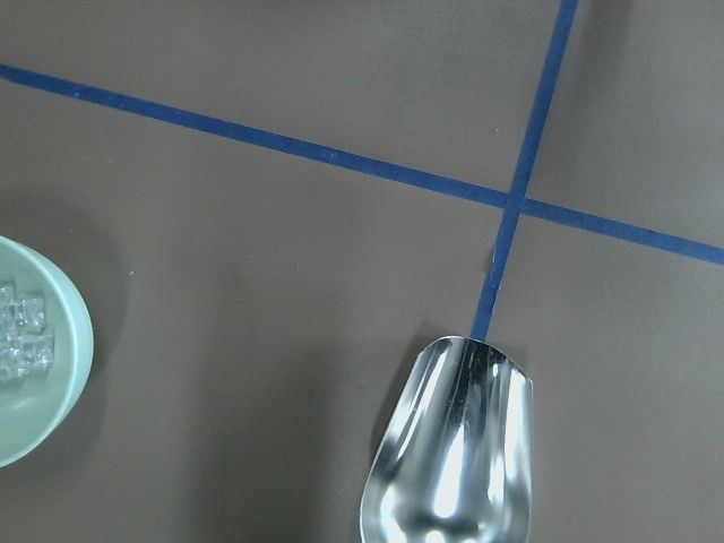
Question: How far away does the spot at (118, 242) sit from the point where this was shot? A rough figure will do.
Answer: Somewhere near 34 cm.

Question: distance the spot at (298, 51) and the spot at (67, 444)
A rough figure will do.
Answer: I get 29 cm.

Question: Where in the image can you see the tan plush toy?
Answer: I don't see the tan plush toy anywhere in the frame.

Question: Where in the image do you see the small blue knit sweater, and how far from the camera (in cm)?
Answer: I can't see the small blue knit sweater here.

